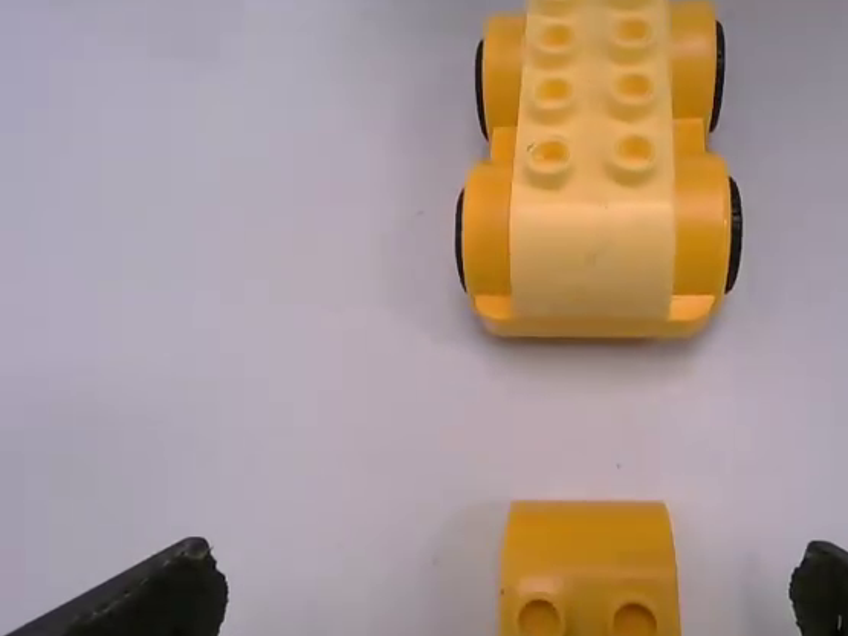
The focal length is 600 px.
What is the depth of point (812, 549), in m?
0.09
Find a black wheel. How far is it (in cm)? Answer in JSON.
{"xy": [735, 191], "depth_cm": 12.6}
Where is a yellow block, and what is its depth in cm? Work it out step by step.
Position in the image: (589, 597)
Edges: (500, 610), (677, 610)
Size in the image = 677 - 500 = 177 px
Actual size ≈ 3.1 cm
Depth = focal length · actual size / size in the image = 600 · 3.1 / 177 = 10.5 cm
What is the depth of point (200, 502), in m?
0.15
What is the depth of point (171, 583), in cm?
8.1
